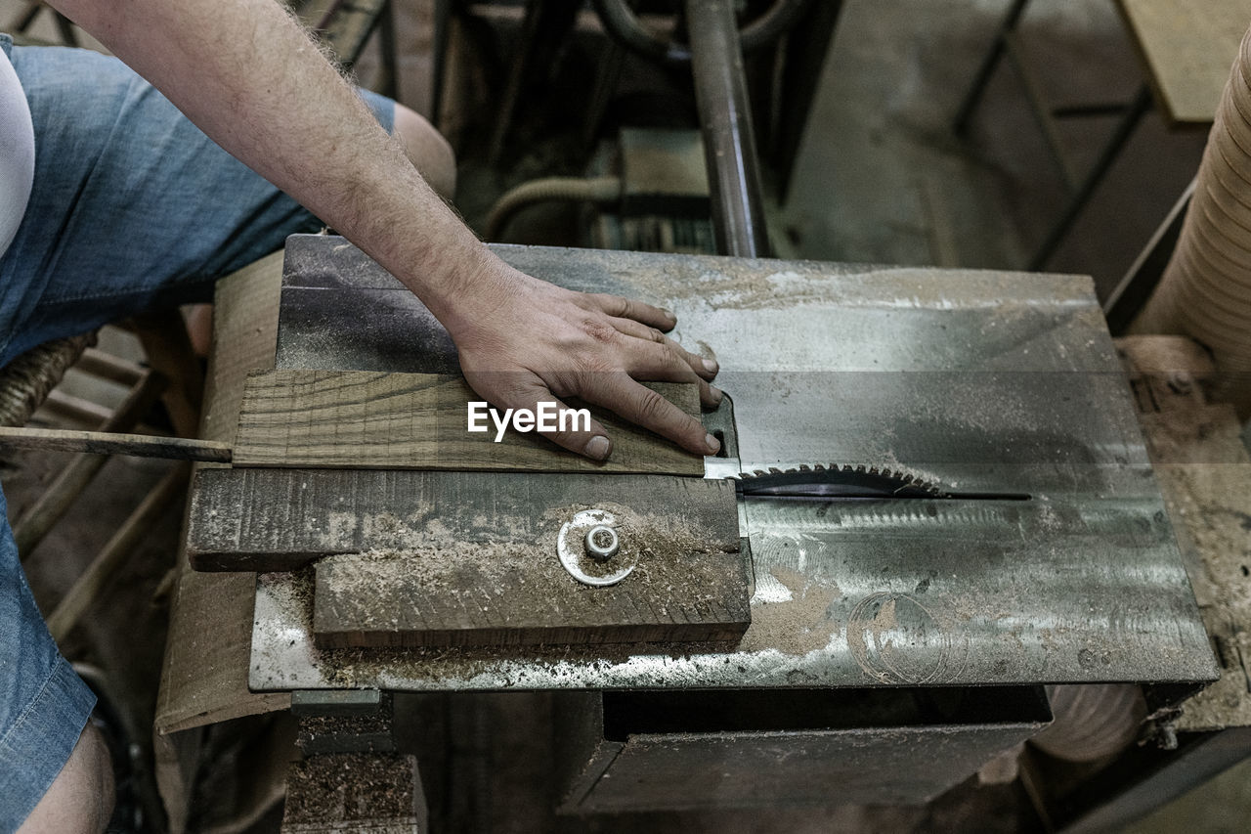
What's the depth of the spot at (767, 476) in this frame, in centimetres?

69.7 centimetres.

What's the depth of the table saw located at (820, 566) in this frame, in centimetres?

69.5 centimetres.

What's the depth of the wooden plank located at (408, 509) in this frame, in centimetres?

64.3 centimetres.

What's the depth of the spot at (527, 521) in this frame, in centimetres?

65.2 centimetres.

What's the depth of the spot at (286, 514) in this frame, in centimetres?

62.6 centimetres.

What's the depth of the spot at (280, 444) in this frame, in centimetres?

64.2 centimetres.

